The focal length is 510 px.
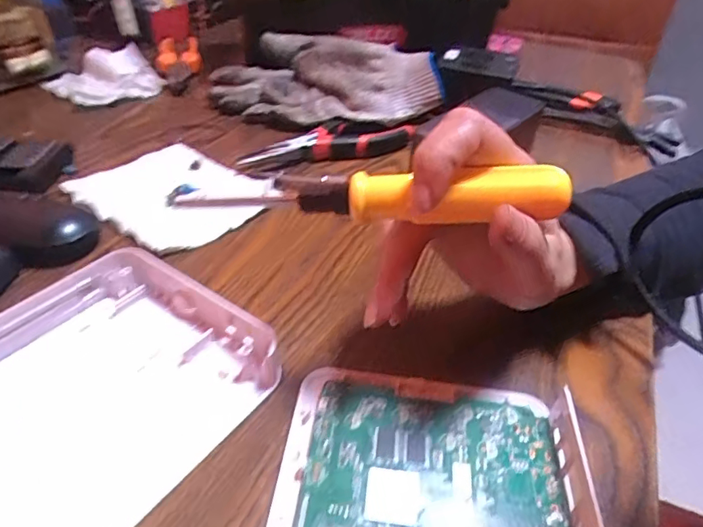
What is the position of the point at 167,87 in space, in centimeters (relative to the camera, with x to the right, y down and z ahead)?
(-18.1, -17.3, 50.5)

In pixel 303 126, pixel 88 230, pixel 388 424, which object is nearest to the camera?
pixel 388 424

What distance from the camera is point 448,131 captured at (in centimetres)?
18.8

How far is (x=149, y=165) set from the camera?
406 mm

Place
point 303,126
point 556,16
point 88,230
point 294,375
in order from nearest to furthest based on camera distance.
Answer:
point 294,375, point 88,230, point 303,126, point 556,16

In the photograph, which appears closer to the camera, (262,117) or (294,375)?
(294,375)

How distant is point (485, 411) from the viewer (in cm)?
23.8

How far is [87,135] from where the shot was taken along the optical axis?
443mm

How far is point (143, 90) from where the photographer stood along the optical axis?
50.4 centimetres

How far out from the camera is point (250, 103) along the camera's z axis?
1.592 ft

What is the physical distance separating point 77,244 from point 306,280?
142 mm

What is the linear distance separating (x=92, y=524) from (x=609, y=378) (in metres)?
0.263

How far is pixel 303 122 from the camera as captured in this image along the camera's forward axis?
0.470 m

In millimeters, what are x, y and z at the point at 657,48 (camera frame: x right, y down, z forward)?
(712, -499, 1191)

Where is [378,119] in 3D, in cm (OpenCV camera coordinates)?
(2.4, -13.2, 47.0)

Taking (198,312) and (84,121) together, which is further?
(84,121)

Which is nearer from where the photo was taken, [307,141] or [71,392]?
[71,392]

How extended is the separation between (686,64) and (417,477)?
145.2cm

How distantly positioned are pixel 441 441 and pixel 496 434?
26mm

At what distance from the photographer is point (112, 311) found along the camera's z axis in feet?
0.937

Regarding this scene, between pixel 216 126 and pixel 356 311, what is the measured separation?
26.5cm

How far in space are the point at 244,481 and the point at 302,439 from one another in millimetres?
29

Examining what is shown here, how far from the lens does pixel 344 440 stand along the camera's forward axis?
223mm
